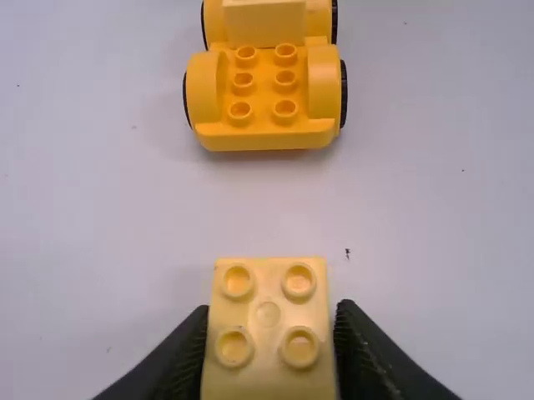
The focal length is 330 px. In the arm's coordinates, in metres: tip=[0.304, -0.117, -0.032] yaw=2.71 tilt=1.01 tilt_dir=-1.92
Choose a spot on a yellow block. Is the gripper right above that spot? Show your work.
Yellow block: pixel (269, 347)
Going straight down, the gripper lands at: (275, 321)
Error right in the picture ~ 0.001 m
Error up in the picture ~ -0.009 m
Picture right, in the arm's axes = (cos(yaw), sin(yaw)) = (cos(2.71), sin(2.71)) = (-0.908, 0.418)
Picture up, in the arm's axes = (-sin(yaw), cos(yaw)) = (-0.418, -0.908)
Move = error right * picture right + error up * picture up = 0.001 * (-0.908, 0.418) + (-0.009) * (-0.418, -0.908) = (0.003, 0.009) m
New position = tip + move = (0.304, -0.117) + (0.003, 0.009) = (0.307, -0.108) m
Length of the move = sqrt(0.003**2 + 0.009**2) = 0.009 m
Lined up (within 0.02 m)? 0.009 < 0.02, so yes
